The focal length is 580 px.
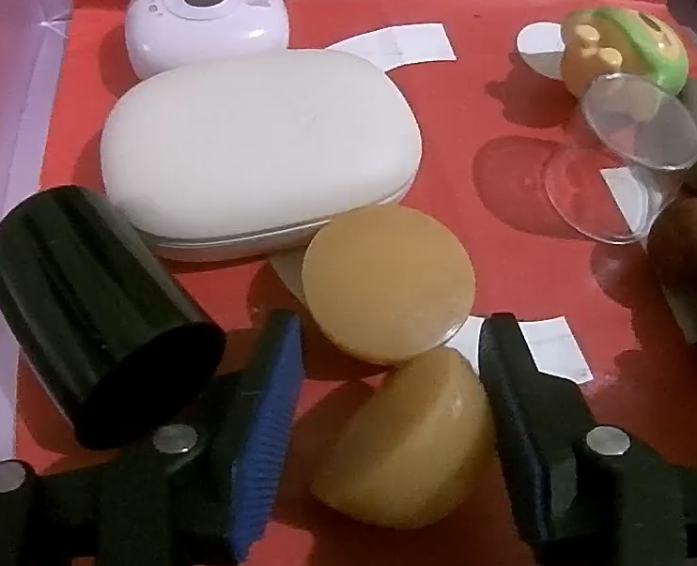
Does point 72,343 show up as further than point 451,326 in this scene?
No

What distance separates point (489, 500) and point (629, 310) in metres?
0.067

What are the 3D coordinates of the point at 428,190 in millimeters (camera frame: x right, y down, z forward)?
(22, -26, 159)

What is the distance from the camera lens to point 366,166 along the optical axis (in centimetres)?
13.4

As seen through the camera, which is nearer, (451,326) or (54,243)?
(54,243)

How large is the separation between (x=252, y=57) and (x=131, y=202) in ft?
0.174

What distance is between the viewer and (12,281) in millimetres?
96

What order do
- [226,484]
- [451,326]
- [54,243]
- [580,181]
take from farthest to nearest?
[580,181] → [451,326] → [54,243] → [226,484]

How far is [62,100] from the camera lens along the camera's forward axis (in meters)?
0.160

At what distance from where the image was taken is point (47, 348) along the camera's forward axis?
91mm

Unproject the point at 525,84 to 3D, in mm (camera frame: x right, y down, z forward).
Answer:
(62, -68, 187)

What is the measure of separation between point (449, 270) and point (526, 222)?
0.044m

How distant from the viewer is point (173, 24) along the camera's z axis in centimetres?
14.8

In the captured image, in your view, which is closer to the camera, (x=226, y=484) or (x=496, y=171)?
(x=226, y=484)

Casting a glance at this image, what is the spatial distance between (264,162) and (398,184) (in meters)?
0.032

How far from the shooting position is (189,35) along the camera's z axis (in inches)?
5.78

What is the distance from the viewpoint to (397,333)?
0.117m

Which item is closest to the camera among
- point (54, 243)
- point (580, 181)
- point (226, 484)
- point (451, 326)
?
point (226, 484)

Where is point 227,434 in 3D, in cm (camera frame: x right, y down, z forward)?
(-1.8, 2.3, 8.5)

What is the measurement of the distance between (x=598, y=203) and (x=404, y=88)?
0.073m

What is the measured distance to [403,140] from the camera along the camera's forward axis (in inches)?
5.54

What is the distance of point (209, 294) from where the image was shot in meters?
0.135

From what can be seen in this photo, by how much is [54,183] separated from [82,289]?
68mm
